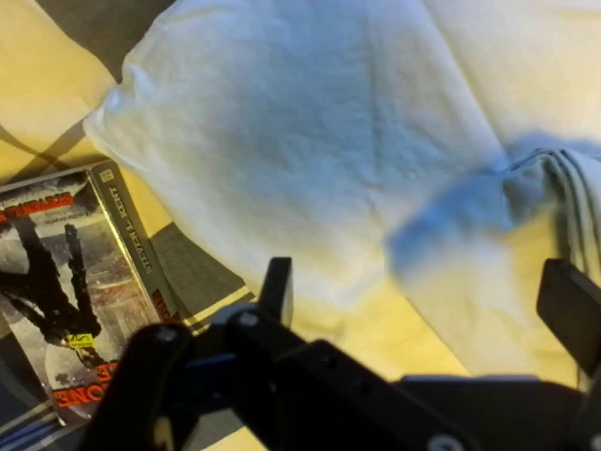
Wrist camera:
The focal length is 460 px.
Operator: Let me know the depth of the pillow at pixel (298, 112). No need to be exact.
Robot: 209 mm
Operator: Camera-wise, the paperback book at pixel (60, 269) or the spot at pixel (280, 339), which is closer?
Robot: the spot at pixel (280, 339)
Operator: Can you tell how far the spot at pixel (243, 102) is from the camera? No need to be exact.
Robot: 214 mm
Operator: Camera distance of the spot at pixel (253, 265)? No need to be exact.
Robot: 238 mm
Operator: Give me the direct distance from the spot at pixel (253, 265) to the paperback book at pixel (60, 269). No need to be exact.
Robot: 143 mm
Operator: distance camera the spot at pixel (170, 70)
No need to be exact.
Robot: 219 mm
